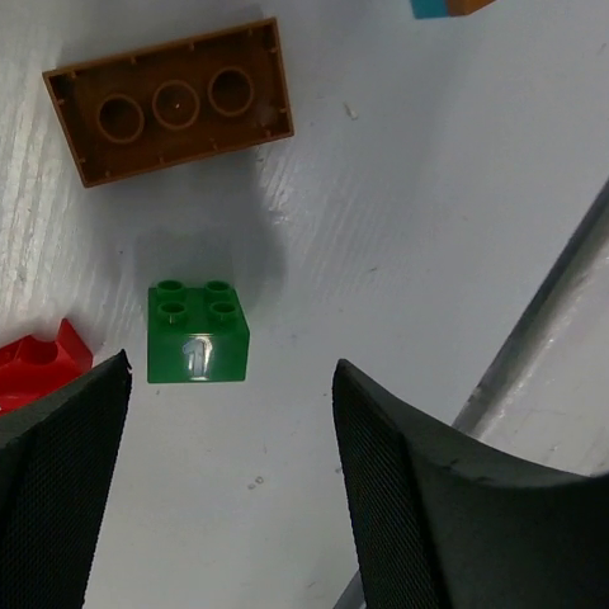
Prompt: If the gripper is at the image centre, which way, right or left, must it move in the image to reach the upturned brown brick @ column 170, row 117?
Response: Left.

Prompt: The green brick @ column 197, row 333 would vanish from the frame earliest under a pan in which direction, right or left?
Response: Right.

